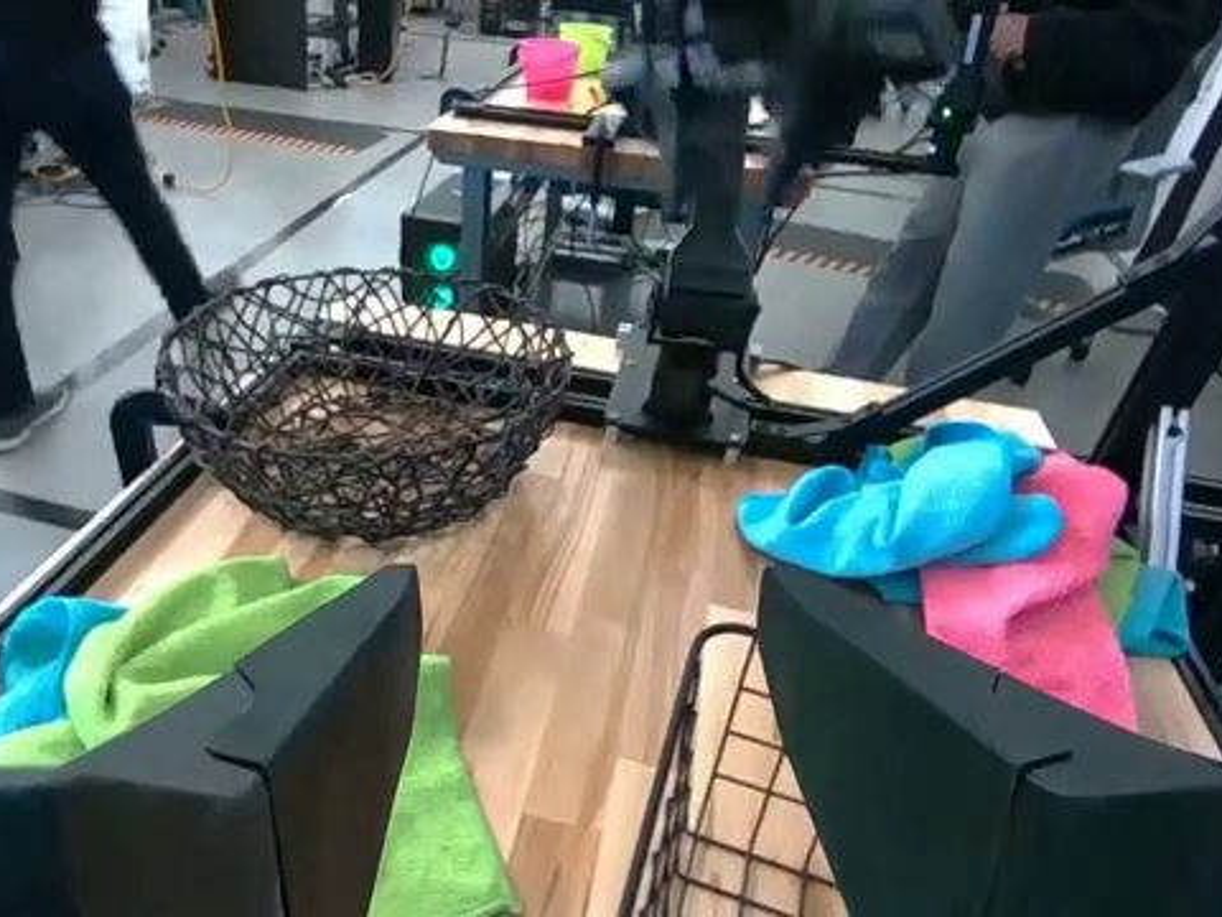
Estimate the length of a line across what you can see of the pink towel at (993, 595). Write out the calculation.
Actual span ≈ 11.6 cm
Endpoints: (925, 599), (1098, 591)
Apparent span = √((1098 − 925)² + (599 − 591)²) = 173 px
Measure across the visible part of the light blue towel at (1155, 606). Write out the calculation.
Actual span ≈ 6.0 cm
Endpoints: (1155, 569), (1155, 655)
Apparent span = 655 − 569 = 86 px
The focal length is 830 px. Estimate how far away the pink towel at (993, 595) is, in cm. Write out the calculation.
Distance from the camera = focal length × actual span / apparent span = 830 × 11.6 / 173 = 55.7 cm
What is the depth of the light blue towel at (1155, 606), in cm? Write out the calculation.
Distance from the camera = focal length × actual span / apparent span = 830 × 6.0 / 86 = 57.9 cm
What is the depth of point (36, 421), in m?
2.215
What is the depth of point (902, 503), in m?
0.553
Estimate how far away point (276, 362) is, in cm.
74.4
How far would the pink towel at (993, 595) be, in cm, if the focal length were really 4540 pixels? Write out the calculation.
Distance from the camera = focal length × actual span / apparent span = 4540 × 11.6 / 173 = 304.4 cm
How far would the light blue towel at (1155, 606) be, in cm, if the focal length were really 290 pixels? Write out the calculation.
Distance from the camera = focal length × actual span / apparent span = 290 × 6.0 / 86 = 20.2 cm
